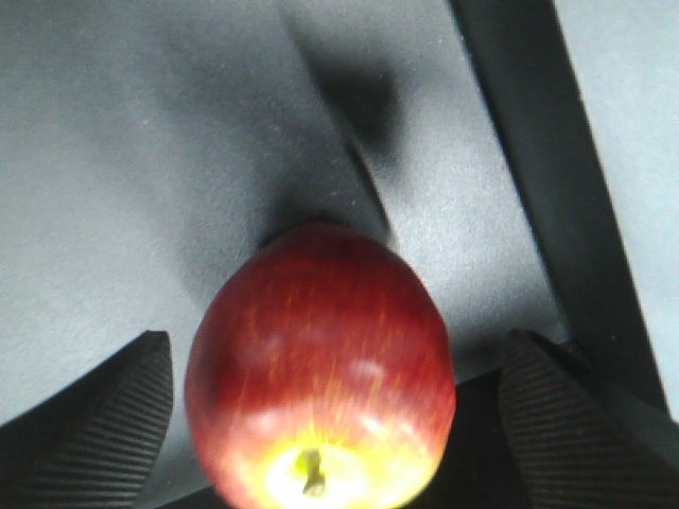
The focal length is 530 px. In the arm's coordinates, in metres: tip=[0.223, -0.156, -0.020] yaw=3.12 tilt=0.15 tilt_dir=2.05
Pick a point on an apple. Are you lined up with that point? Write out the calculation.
Apple: pixel (319, 387)
Spot straight below the gripper: (336, 373)
Gap right in the image ~ -0.004 m
Gap up in the image ~ 0.001 m
Image right, in the arm's axes = (cos(yaw), sin(yaw)) = (cos(3.12), sin(3.12)) = (-1.000, 0.022)
Image up, in the arm's axes = (-sin(yaw), cos(yaw)) = (-0.022, -1.000)
Move = gap right * image right + gap up * image up = -0.004 * (-1.000, 0.022) + 0.001 * (-0.022, -1.000) = (0.004, -0.001) m
New position = tip + move = (0.223, -0.156) + (0.004, -0.001) = (0.227, -0.157) m
Length of the move = sqrt(0.004**2 + (-0.001)**2) = 0.004 m
Lined up (within 0.02 m)? 0.004 < 0.02, so yes
